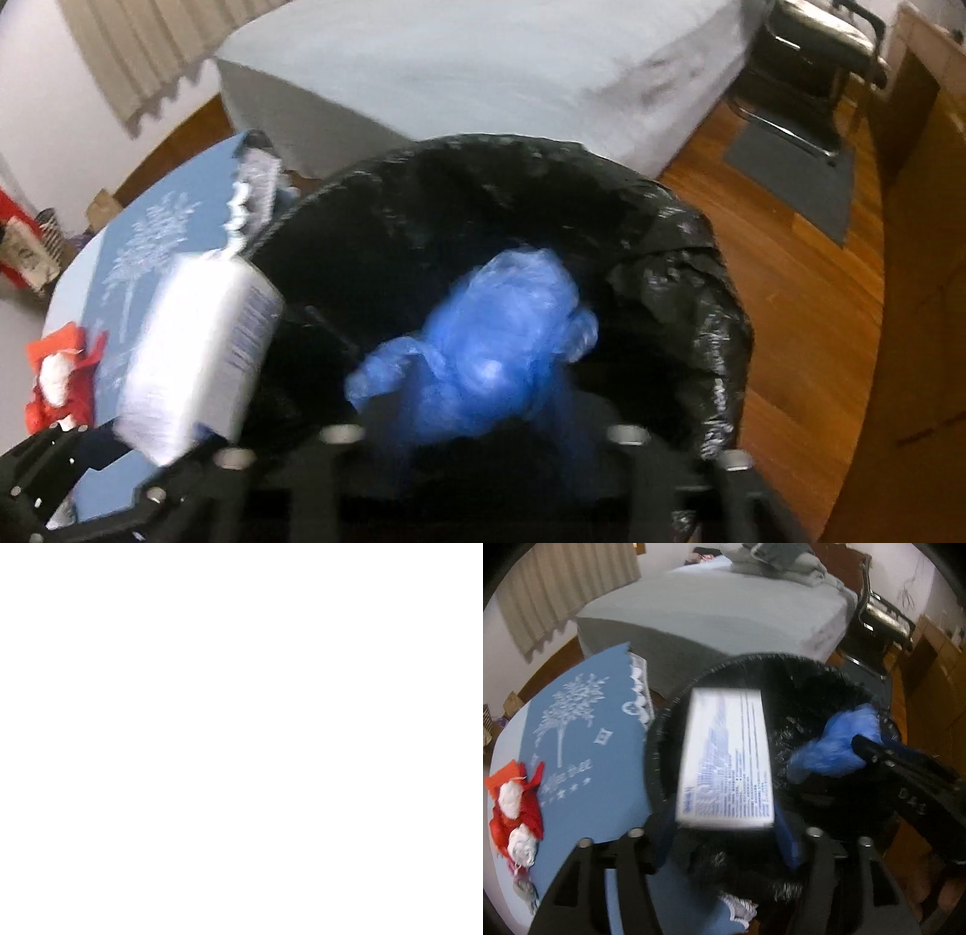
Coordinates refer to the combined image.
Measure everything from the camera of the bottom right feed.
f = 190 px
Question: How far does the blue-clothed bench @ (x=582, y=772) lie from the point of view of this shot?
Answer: 20.0 centimeters

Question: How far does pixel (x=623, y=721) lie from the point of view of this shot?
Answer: 23.8 centimeters

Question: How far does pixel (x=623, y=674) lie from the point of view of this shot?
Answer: 28.8 centimeters

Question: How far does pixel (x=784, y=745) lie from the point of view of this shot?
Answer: 34.6 centimeters

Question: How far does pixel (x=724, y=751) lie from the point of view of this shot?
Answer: 11.3 centimeters

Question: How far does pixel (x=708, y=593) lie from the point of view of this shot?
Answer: 59.9 centimeters

